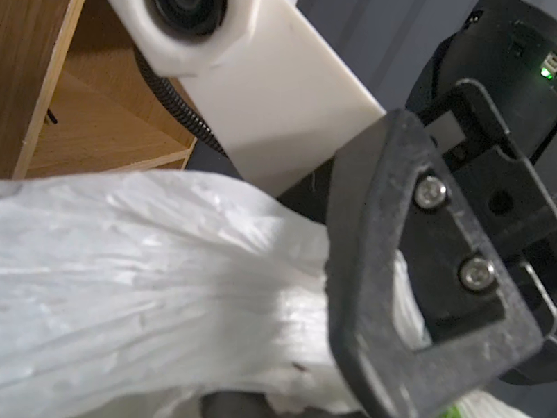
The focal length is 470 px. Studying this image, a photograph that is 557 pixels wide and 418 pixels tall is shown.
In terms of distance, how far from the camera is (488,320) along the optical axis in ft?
0.338

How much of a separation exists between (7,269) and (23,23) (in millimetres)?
241

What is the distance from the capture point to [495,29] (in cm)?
18.9

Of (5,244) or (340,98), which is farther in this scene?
(340,98)

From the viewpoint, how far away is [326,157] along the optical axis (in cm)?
13.5

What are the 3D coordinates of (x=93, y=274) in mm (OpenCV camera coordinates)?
(-29, 10, 74)

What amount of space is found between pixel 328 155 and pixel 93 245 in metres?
0.076

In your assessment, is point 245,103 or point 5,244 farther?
point 245,103

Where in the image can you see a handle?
(184, 303)

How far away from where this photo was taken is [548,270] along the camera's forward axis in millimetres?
133

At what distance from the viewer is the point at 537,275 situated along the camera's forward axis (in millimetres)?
132

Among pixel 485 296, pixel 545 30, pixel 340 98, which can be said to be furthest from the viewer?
pixel 545 30

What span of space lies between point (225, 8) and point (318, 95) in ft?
0.103

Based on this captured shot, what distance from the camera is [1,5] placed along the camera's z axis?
266 mm

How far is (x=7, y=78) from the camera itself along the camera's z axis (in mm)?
273

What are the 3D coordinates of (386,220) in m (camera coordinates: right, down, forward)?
(0.020, 0.002, 0.084)

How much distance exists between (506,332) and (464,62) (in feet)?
0.418

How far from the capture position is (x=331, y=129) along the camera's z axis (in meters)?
0.132
